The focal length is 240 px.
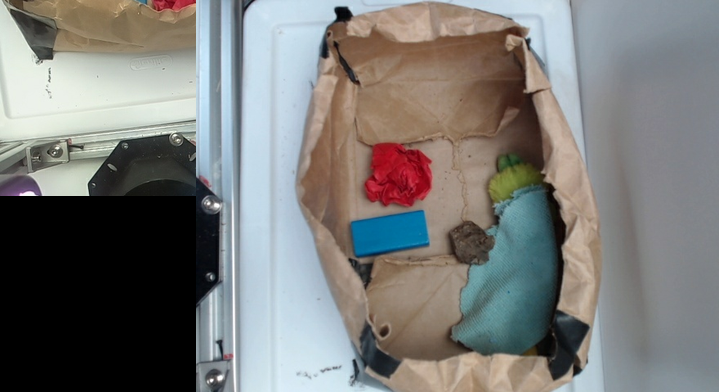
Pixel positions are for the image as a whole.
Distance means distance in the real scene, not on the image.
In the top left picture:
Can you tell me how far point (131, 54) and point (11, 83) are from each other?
148 millimetres

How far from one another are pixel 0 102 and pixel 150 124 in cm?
18.1

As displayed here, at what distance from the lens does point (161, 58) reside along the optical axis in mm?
280

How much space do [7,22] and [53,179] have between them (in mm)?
199

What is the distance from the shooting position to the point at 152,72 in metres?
0.281

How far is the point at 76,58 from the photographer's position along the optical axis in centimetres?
29.1

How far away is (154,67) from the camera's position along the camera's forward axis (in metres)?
0.281

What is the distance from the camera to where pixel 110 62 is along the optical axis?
11.28 inches

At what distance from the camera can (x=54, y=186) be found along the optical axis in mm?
299

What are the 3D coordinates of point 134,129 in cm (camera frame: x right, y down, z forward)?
(4.2, 3.8, 28.1)

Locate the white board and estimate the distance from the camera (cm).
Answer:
[145, 88], 28.1 cm

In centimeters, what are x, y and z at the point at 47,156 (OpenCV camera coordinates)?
(-6.1, 7.0, 29.3)

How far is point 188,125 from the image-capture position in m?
0.274

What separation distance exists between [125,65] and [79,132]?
9.6cm

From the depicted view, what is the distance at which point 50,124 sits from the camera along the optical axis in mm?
292
